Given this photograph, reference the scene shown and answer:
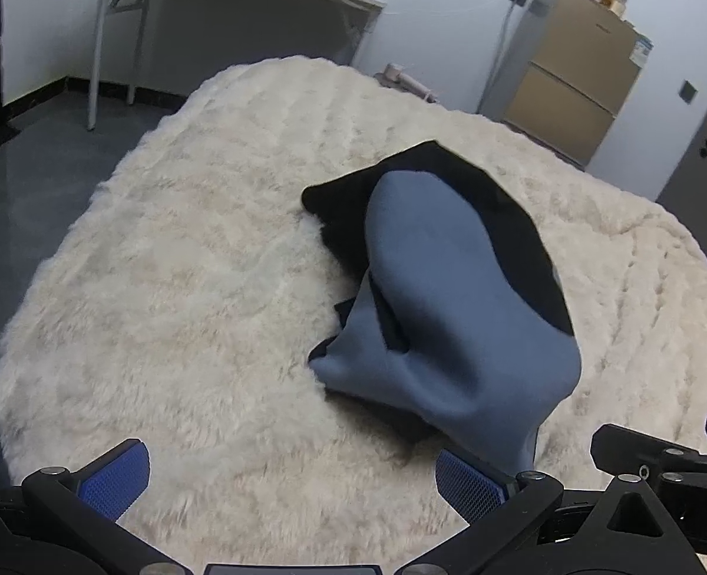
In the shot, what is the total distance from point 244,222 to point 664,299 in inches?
29.78

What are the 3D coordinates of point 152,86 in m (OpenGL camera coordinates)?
(-0.847, 0.923, -1.687)

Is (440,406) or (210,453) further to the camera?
(440,406)

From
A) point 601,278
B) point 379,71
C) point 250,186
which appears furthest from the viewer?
point 379,71

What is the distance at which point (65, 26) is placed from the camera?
1438mm

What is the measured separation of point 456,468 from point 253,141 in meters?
0.478

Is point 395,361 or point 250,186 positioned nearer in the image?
point 395,361

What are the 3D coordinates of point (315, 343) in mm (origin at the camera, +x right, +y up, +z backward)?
(-29, -43, -339)

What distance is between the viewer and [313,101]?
0.721m

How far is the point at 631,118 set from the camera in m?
1.626

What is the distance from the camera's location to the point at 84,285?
0.287m

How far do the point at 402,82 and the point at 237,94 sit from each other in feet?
3.496

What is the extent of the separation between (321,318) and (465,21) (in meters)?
1.650

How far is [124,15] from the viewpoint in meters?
1.465

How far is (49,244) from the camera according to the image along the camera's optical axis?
963 millimetres

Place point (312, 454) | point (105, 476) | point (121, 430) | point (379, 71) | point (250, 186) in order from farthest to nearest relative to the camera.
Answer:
point (379, 71), point (250, 186), point (312, 454), point (121, 430), point (105, 476)

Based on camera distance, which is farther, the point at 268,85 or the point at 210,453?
the point at 268,85

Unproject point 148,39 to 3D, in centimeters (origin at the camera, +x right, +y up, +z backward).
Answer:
(-82.6, 111.1, -155.4)

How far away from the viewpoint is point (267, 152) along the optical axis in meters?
0.507

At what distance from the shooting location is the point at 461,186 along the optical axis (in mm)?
409

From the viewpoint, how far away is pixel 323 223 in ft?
1.479

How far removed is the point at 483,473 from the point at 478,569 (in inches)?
2.00

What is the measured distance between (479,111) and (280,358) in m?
1.682
